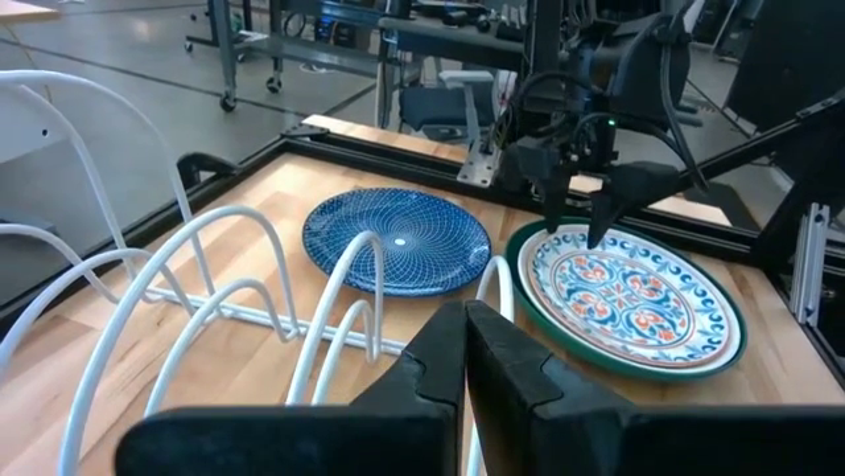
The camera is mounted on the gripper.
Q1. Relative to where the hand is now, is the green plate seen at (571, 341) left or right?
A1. From the hand's current position, the green plate seen at (571, 341) is to the right.

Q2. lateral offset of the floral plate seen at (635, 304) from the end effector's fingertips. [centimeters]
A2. The lateral move that lines the hand up with the floral plate seen at (635, 304) is 21.3 centimeters right.

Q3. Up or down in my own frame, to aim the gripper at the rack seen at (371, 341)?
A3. To aim directly at the rack seen at (371, 341), the end effector must shift, in its own frame, down.

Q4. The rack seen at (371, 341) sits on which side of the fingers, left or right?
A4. In the photo, the rack seen at (371, 341) is found to the left of the gripper.

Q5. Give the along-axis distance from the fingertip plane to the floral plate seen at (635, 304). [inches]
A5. In the pointing direction, the distance still to close between the jaws and the floral plate seen at (635, 304) is 12.2 inches.

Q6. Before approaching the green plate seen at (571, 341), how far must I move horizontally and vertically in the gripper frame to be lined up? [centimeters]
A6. To center the green plate seen at (571, 341) on the tool axis, the gripper moves 11.6 centimeters right and 15.6 centimeters down.

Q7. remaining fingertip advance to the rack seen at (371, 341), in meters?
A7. The axial distance from the jaws to the rack seen at (371, 341) is 0.218 meters.

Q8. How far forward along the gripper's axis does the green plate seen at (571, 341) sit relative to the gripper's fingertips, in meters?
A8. The approach-axis offset between the TCP and the green plate seen at (571, 341) is 0.227 meters.

